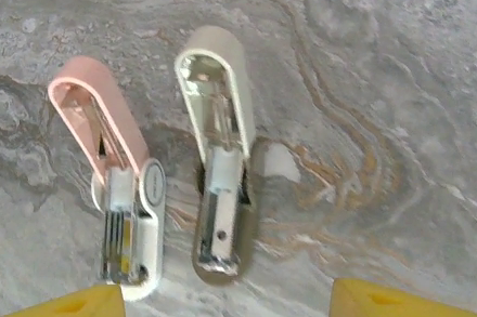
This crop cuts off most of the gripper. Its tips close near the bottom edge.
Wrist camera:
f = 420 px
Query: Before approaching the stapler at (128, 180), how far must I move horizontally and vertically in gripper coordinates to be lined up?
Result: Left by 4.4 centimeters; down by 2.7 centimeters.
